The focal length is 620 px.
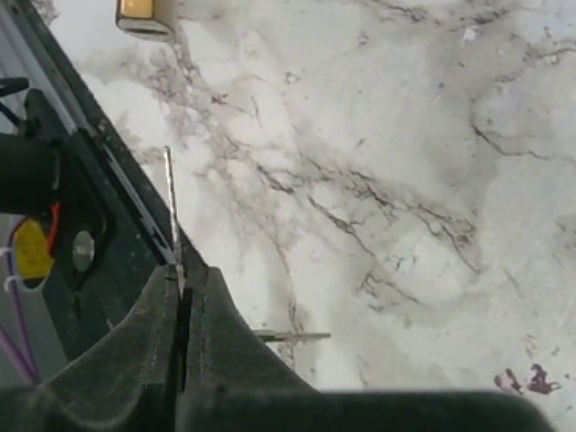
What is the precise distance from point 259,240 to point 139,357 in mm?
236

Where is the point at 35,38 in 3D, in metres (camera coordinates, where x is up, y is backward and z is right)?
(0.167, -0.553, -0.237)

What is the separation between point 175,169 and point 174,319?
28.3 centimetres

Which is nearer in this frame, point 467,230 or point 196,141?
point 467,230

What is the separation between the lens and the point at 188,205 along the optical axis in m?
0.368

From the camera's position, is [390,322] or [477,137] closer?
[477,137]

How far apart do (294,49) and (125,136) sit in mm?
162

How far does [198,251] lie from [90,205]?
0.403 feet

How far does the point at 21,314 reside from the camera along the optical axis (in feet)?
1.672

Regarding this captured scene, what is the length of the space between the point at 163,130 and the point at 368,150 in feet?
0.538

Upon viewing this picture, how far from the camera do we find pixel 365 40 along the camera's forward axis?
11.24 inches

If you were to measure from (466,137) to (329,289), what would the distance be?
3.59 inches

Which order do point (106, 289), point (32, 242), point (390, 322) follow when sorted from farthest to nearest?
point (32, 242)
point (106, 289)
point (390, 322)

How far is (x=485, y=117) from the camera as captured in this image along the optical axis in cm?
24.4

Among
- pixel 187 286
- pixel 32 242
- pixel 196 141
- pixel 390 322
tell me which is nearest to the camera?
pixel 187 286

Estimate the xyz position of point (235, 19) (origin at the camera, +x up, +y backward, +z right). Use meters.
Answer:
(0.113, -0.351, -0.030)

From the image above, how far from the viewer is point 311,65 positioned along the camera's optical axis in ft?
1.010

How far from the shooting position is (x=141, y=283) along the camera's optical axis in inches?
15.68

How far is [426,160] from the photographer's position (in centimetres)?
26.0

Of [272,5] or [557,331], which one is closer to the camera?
[557,331]

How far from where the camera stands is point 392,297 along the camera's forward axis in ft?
0.873

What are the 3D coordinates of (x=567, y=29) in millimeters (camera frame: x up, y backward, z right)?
(66, -225, 97)

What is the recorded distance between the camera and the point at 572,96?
22.3 cm
